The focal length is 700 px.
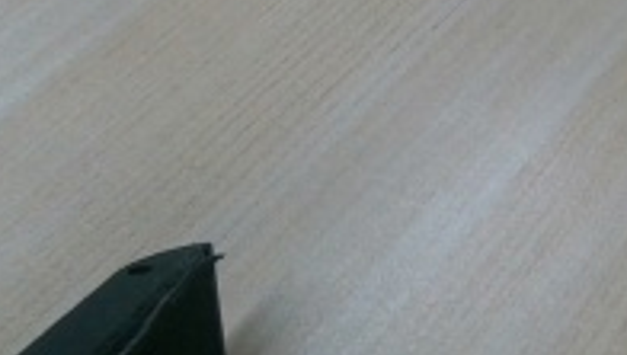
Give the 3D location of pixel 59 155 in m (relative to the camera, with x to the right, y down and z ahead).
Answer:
(-0.046, -0.004, 0.142)

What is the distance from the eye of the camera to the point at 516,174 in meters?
0.12

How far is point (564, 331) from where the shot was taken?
0.10 meters

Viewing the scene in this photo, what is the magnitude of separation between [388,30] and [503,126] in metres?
0.03

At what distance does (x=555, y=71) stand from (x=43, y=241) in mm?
100

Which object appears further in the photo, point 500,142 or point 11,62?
point 11,62

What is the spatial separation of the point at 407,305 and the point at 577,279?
2.9 centimetres

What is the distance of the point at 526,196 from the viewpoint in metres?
0.12

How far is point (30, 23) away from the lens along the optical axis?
0.16 metres

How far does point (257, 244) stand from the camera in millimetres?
124

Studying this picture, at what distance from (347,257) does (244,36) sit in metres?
0.06

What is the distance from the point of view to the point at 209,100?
144mm

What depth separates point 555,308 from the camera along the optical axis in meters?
0.11

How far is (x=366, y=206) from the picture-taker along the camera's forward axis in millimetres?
125

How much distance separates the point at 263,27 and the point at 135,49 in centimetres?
2.6

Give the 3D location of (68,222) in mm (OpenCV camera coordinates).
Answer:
(-42, 8, 133)

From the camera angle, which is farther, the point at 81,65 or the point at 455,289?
the point at 81,65

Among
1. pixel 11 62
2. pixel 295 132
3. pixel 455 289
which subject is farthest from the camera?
pixel 11 62

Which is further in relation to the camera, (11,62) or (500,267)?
(11,62)

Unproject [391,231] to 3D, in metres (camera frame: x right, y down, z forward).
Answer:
(0.014, 0.009, 0.121)

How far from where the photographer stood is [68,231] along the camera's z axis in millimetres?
131

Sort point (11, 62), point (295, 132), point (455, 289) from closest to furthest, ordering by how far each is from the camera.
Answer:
point (455, 289) < point (295, 132) < point (11, 62)

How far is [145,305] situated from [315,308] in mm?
43
